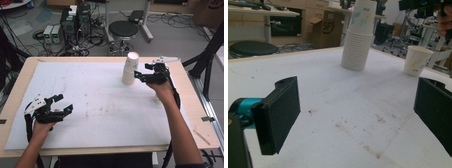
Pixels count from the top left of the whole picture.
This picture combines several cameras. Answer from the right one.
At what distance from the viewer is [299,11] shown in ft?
8.80

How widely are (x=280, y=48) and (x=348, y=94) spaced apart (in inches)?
99.72

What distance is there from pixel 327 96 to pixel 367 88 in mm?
104

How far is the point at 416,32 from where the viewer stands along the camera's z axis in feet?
13.46

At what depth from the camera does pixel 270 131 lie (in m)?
0.07

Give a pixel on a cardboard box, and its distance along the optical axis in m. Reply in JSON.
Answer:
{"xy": [326, 29], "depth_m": 2.627}

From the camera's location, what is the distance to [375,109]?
0.918 feet

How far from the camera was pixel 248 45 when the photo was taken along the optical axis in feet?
3.69

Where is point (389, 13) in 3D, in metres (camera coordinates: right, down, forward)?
(1.311, -1.840, 3.921)

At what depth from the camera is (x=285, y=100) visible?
84 mm

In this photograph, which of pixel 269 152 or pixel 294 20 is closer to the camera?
pixel 269 152

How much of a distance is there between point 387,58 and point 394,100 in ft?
1.05

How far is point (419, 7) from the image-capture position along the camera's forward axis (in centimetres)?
30.6

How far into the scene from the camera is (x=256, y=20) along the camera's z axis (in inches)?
78.37

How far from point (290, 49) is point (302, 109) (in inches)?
100.91

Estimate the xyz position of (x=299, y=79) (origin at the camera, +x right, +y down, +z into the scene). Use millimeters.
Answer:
(-88, -10, 335)

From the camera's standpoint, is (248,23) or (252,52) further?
(248,23)

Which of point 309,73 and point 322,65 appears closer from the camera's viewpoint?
point 309,73
